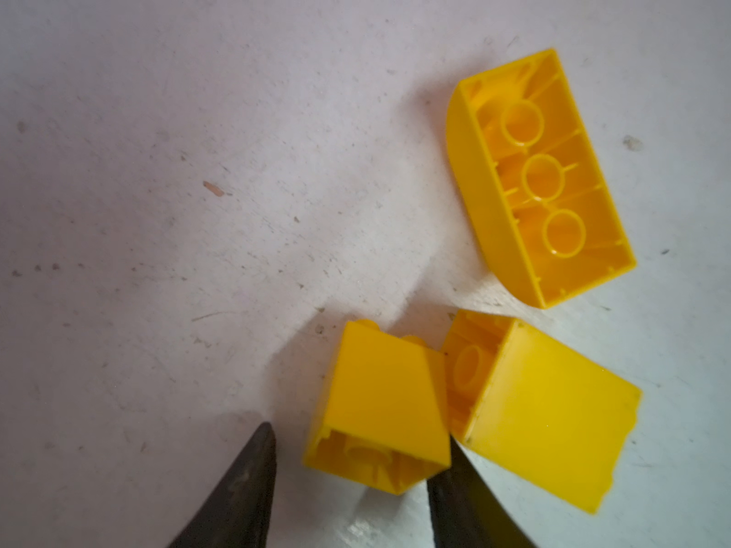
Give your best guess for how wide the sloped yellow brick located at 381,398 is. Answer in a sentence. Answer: The real width of the sloped yellow brick located at 381,398 is roughly 0.033 metres.
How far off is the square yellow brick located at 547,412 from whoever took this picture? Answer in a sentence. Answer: The square yellow brick located at 547,412 appears at a camera distance of 0.075 metres.
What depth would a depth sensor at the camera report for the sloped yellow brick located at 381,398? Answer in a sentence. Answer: Seen from the camera, the sloped yellow brick located at 381,398 lies at a depth of 0.078 metres.
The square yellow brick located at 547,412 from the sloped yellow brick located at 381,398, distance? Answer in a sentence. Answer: The vector from the square yellow brick located at 547,412 to the sloped yellow brick located at 381,398 has a length of 0.040 metres.
